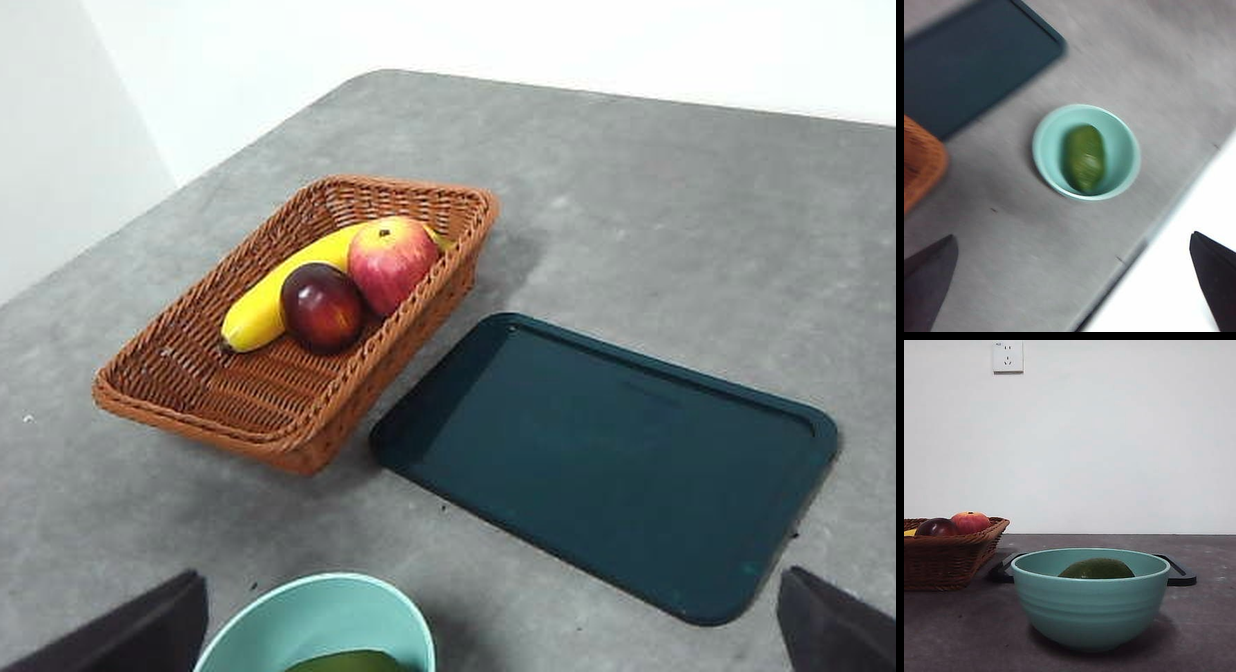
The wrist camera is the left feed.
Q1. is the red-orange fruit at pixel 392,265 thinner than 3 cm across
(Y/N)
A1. N

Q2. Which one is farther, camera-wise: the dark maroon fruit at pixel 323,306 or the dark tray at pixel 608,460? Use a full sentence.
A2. Comparing the dark tray at pixel 608,460 and the dark maroon fruit at pixel 323,306, the more distant object is the dark maroon fruit.

